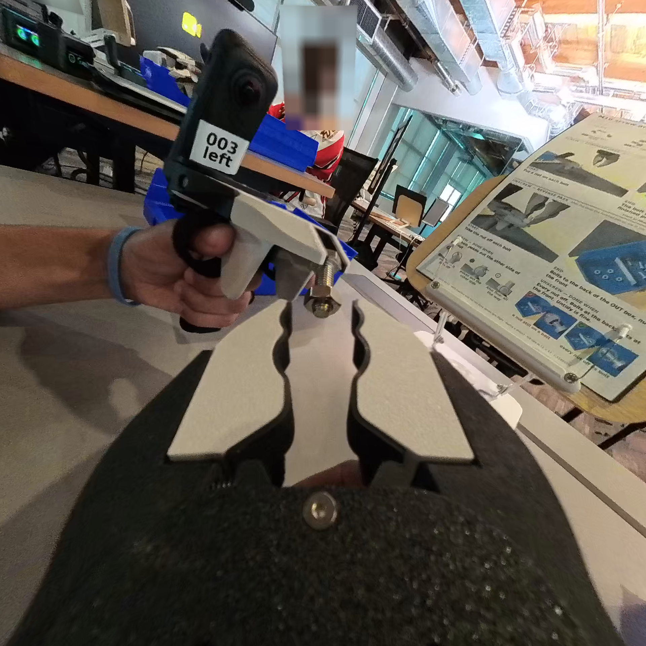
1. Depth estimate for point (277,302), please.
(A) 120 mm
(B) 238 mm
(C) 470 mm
(A) 120 mm
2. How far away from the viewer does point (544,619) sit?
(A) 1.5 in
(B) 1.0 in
(A) 1.5 in
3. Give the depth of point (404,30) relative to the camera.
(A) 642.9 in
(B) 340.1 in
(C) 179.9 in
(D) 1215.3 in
(C) 179.9 in
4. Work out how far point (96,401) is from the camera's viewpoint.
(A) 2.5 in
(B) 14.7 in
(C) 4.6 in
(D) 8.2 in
(D) 8.2 in
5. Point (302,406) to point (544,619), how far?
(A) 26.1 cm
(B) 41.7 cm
(A) 26.1 cm
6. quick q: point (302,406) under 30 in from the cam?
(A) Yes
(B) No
(A) Yes
